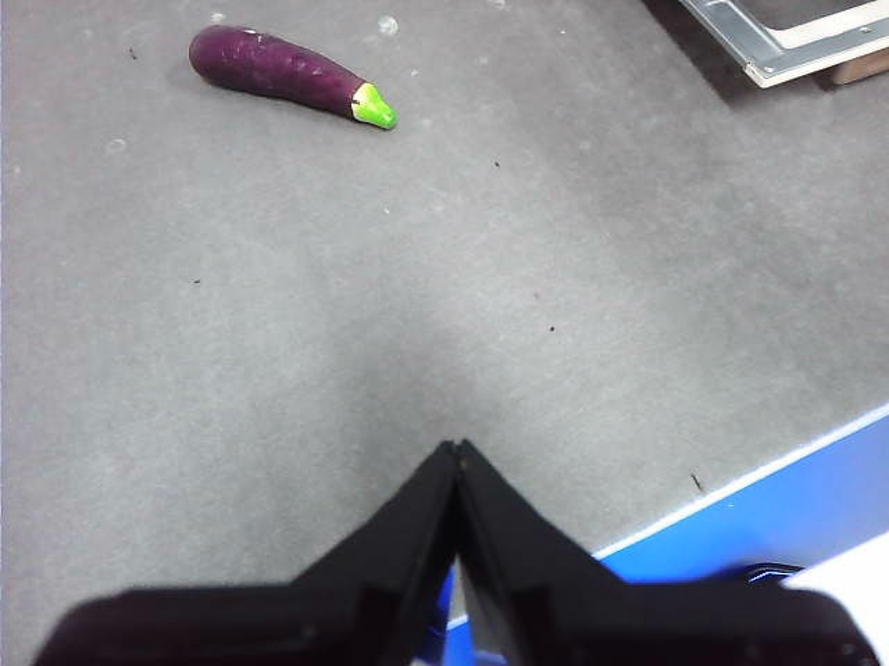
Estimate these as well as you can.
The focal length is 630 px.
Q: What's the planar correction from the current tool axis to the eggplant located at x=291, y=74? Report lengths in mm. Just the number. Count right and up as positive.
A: (-117, 87)
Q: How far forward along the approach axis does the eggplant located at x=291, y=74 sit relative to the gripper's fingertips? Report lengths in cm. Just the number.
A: 38.0
